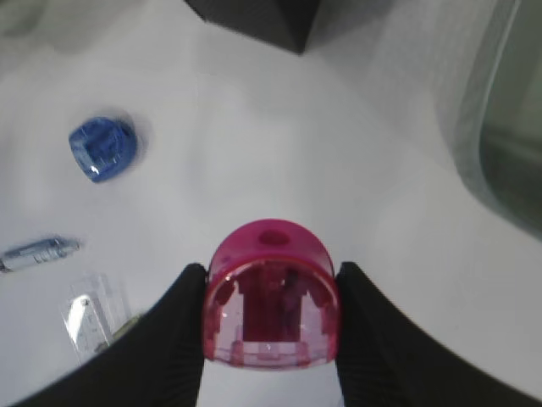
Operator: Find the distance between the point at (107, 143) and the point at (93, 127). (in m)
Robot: 0.015
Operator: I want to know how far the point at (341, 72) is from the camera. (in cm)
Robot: 26.1
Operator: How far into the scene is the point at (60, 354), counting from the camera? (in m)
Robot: 0.309
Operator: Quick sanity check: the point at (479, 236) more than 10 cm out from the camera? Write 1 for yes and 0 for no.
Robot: 1
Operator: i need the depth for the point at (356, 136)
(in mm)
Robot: 261
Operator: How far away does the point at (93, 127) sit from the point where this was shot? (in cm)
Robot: 28.1
